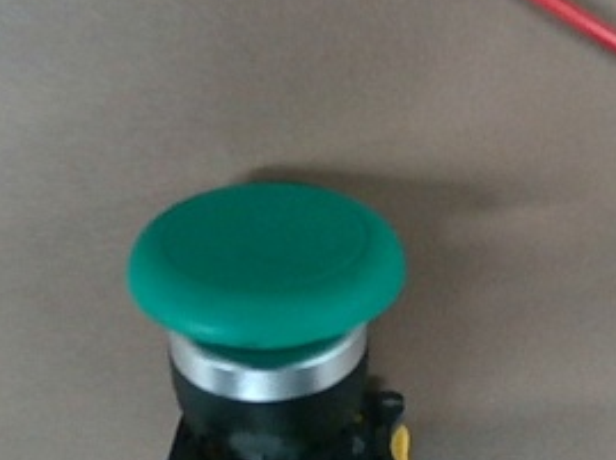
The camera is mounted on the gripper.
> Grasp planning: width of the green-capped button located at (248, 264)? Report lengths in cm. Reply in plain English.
It measures about 3.9 cm.
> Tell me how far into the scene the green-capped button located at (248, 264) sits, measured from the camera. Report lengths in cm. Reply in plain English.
It's 12.4 cm away.
